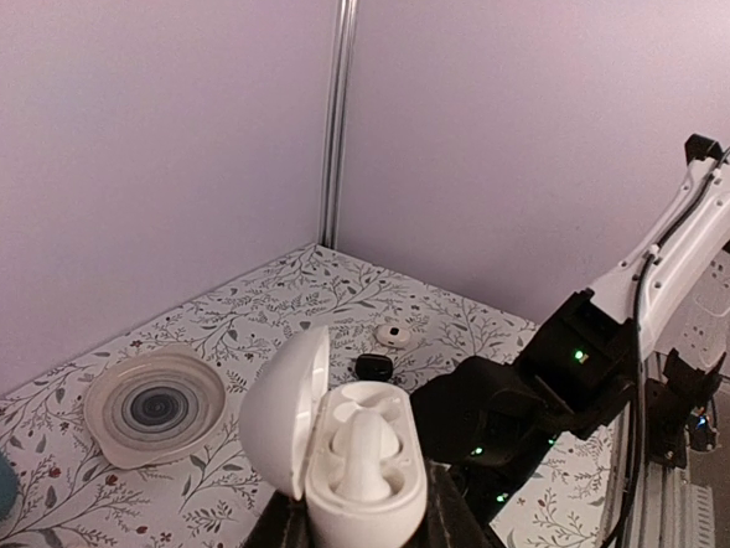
real distance the case at <366, 461> to the spot at <681, 388> (centimeters): 60
the case at <366, 461> camera range (centimeters): 7
the spot at <226, 366> distance from lens (centimeters): 57
